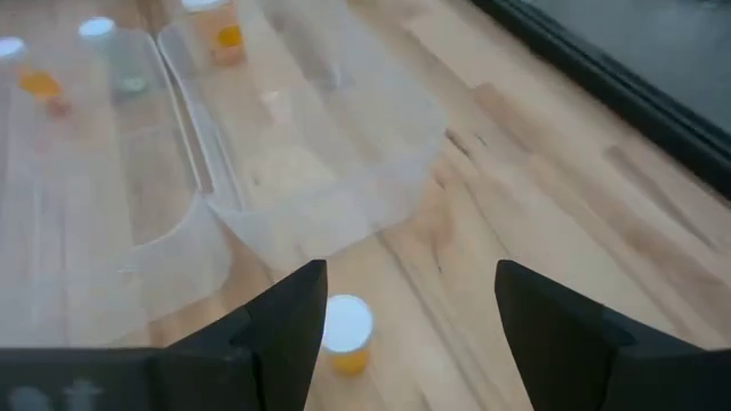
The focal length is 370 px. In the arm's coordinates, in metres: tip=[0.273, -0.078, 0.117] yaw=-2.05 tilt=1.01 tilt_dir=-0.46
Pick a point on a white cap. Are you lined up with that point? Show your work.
White cap: at (348, 315)
Where the gripper would land, going straight down: (393, 373)
Offset right in the image ≈ -0.022 m
Offset up in the image ≈ 0.011 m
Image right, in the arm's axes = (cos(yaw), sin(yaw)) = (cos(-2.05), sin(-2.05)) = (-0.461, -0.887)
Image up, in the arm's axes = (-sin(yaw), cos(yaw)) = (0.887, -0.461)
Move = offset right · image right + offset up · image up = -0.022 · (-0.461, -0.887) + 0.011 · (0.887, -0.461) = (0.020, 0.014) m
New position = tip + move = (0.273, -0.078) + (0.020, 0.014) = (0.293, -0.064) m
Length of the move = √(0.020² + 0.014²) = 0.024 m
Lined up (within 0.02 m)? 0.024 ≥ 0.02, so no
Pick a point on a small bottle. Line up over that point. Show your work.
Small bottle: at (217, 22)
Where the gripper would land, going straight down: (393, 373)
Offset right in the image ≈ -0.155 m
Offset up in the image ≈ 0.298 m
Image right, in the arm's axes = (cos(yaw), sin(yaw)) = (cos(-2.05), sin(-2.05)) = (-0.461, -0.887)
Image up, in the arm's axes = (-sin(yaw), cos(yaw)) = (0.887, -0.461)
Move = offset right · image right + offset up · image up = -0.155 · (-0.461, -0.887) + 0.298 · (0.887, -0.461) = (0.336, 0.000) m
New position = tip + move = (0.273, -0.078) + (0.336, 0.000) = (0.609, -0.078) m
Length of the move = √(0.336² + 0.000²) = 0.336 m
Lined up before moving (within 0.02 m)? 0.336 ≥ 0.02, so no
